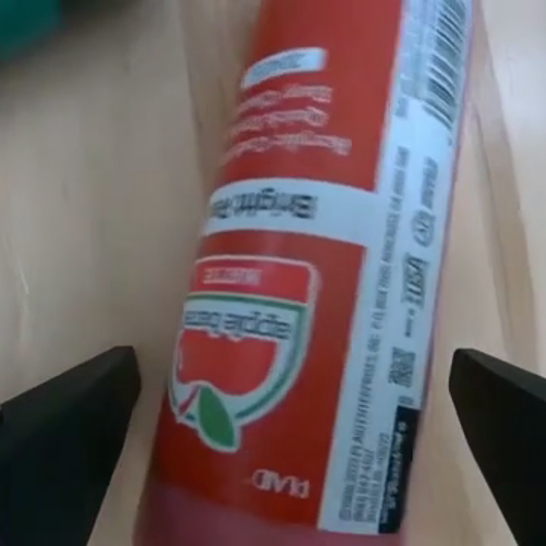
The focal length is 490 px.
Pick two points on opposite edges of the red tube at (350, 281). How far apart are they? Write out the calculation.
Real span ~ 4.2 cm
Endpoints: (199, 253), (436, 297)
Apparent span = sqrt((436 - 199)**2 + (297 - 253)**2) = 241 px
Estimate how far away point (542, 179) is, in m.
0.140
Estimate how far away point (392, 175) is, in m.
0.082
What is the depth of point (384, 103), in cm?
8.3
